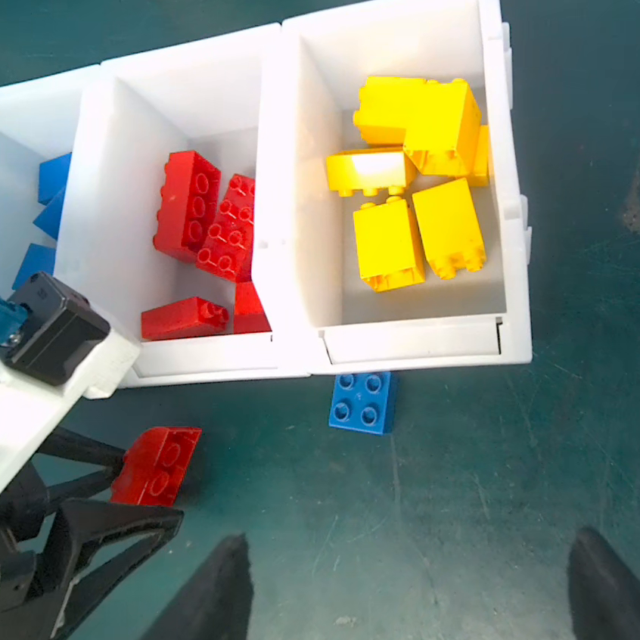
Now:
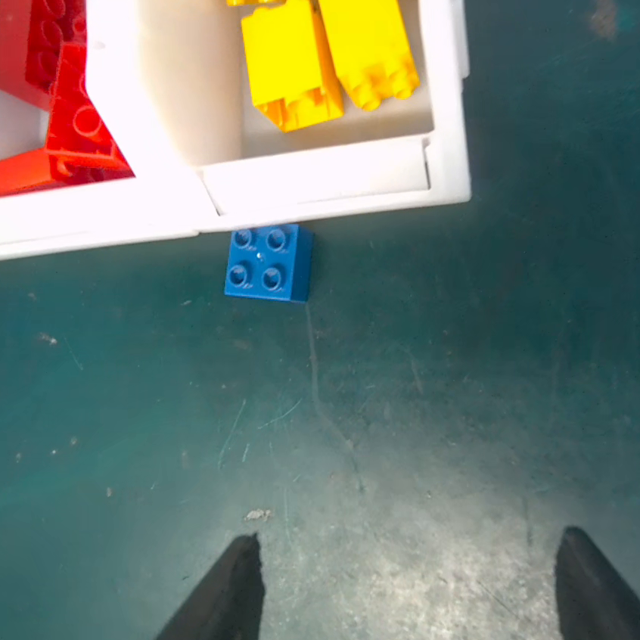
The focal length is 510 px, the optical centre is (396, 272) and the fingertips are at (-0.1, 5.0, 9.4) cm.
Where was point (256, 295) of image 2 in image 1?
[354, 428]
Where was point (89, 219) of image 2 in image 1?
[225, 360]
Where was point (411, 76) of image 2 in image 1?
[481, 257]
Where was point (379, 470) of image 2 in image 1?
[451, 587]
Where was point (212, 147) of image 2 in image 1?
[325, 305]
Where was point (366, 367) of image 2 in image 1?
[441, 493]
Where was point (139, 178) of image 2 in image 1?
[274, 333]
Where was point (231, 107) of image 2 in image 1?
[337, 272]
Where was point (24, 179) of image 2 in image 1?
[175, 325]
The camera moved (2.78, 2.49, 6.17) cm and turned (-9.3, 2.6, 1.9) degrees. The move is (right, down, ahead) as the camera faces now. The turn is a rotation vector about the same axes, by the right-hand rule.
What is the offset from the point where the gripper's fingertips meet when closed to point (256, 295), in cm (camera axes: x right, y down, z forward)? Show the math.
Match in image 1: (354, 428)
Lens distortion: small
With the camera's turn undone = (354, 428) rotated by (9.3, -2.6, -1.9) degrees = (336, 343)
Disparity in x = 336 − 256 = 80 px
Pixels from centre = 336 − 396 = -60 px
Depth = (focal length × move right − pixels from centre × move ahead) ÷ disparity = (510 × 2.78 − (-60) × 6.17) ÷ 80 = (1417.8 − (-370.2)) ÷ 80 = 1788 ÷ 80 = 22.4 cm
Right of the camera = (x − centre x) × depth ÷ focal length = (256 − 396) × 22.4 ÷ 510 = -6.1 cm
Down from the camera = (y − centre y) × depth ÷ focal length = (295 − 272) × 22.4 ÷ 510 = 1.0 cm
From the fingertips = (right, down, depth) − fingertips = (-6.1, 1.0, 22.4) − (-0.1, 5.0, 9.4) = (-6.0, -4.0, 13.0) cm
If I closed now, would that point be between the fingertips? no
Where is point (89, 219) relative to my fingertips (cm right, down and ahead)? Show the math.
Match in image 1: (225, 360)
Lens distortion: small
With the camera's turn undone = (225, 360) rotated by (9.3, -2.6, -1.9) degrees = (203, 283)
Disparity in x = 203 − 89 = 114 px
Pixels from centre = 203 − 396 = -193 px
Depth = (focal length × move right − pixels from centre × move ahead) ÷ disparity = (510 × 2.78 − (-193) × 6.17) ÷ 114 = (1417.8 − (-1190.81)) ÷ 114 = 2608.61 ÷ 114 = 22.9 cm
Right of the camera ≈ -13.8 cm
Down from the camera ≈ -2.2 cm
From the fingertips = (right, down, depth) − fingertips = (-13.8, -2.2, 22.9) − (-0.1, 5.0, 9.4) = (-13.7, -7.2, 13.5) cm
If I closed now, would that point be between the fingertips? no
